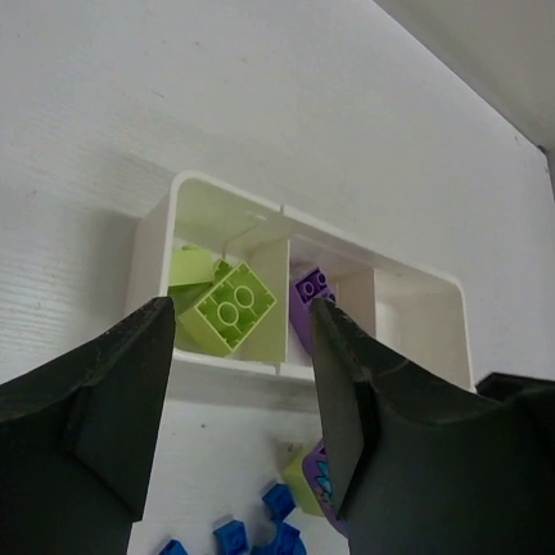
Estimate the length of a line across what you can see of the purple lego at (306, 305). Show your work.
True size ≈ 4.6 cm
Edge pixels: (295, 332), (322, 272)
Size in the image = √((322 − 295)² + (332 − 272)²) = 66 px
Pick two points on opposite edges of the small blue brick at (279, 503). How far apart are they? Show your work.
True size ≈ 1.9 cm
Edge pixels: (272, 487), (286, 516)
Size in the image = √((286 − 272)² + (516 − 487)²) = 32 px
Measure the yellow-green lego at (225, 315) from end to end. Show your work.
True size ≈ 5.2 cm
Edge pixels: (197, 342), (262, 281)
Size in the image = √((262 − 197)² + (342 − 281)²) = 89 px
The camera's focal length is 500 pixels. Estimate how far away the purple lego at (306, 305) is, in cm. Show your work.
Depth = focal length × true size / size in the image = 500 × 4.6 / 66 = 34.8 cm
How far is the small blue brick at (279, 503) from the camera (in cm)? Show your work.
Depth = focal length × true size / size in the image = 500 × 1.9 / 32 = 29.7 cm
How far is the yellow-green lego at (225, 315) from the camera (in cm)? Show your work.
Depth = focal length × true size / size in the image = 500 × 5.2 / 89 = 29.2 cm
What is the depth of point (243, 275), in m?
0.29
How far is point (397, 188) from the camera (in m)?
0.50
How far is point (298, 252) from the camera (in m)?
0.34
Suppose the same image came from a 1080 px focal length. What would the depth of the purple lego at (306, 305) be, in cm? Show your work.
Depth = focal length × true size / size in the image = 1080 × 4.6 / 66 = 75.3 cm
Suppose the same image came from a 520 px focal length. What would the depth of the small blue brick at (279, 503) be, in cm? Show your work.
Depth = focal length × true size / size in the image = 520 × 1.9 / 32 = 30.9 cm
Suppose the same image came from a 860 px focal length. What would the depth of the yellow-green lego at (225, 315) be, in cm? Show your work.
Depth = focal length × true size / size in the image = 860 × 5.2 / 89 = 50.2 cm
